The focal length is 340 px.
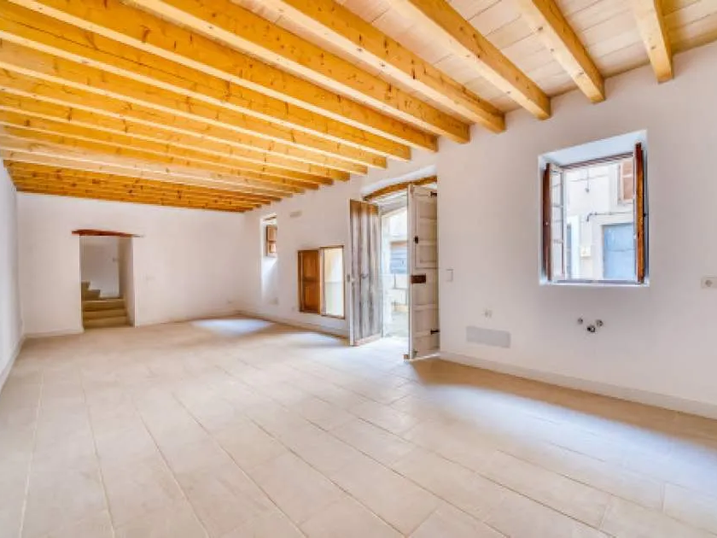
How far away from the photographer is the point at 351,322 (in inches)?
204

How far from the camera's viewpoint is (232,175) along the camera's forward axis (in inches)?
219

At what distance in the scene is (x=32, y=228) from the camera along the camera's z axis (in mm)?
6477

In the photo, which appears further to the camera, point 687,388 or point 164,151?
point 164,151

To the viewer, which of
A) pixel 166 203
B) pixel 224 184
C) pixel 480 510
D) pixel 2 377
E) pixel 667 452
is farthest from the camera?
pixel 166 203

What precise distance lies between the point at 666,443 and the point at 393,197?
4242mm

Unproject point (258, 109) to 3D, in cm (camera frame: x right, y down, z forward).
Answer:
(-93, -148, 321)

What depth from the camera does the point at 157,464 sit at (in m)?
2.14

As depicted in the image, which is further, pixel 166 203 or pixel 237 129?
pixel 166 203

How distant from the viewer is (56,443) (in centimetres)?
244

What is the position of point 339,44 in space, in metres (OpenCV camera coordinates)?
(-0.12, -1.46, 2.25)

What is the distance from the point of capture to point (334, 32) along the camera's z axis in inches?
83.1

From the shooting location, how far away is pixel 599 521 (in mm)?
1580

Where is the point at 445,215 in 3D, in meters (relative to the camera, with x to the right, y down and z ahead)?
(1.09, -0.67, 4.27)

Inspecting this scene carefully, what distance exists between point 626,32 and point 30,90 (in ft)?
15.0

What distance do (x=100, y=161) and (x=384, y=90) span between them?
395 cm

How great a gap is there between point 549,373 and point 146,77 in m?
4.37

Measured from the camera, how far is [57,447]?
2374 millimetres

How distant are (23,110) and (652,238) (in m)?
5.56

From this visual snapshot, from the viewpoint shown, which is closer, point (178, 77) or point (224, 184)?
point (178, 77)

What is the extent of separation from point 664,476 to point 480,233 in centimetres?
258

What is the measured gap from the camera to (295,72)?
2664mm

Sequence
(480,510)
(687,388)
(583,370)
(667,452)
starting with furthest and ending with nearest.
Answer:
1. (583,370)
2. (687,388)
3. (667,452)
4. (480,510)
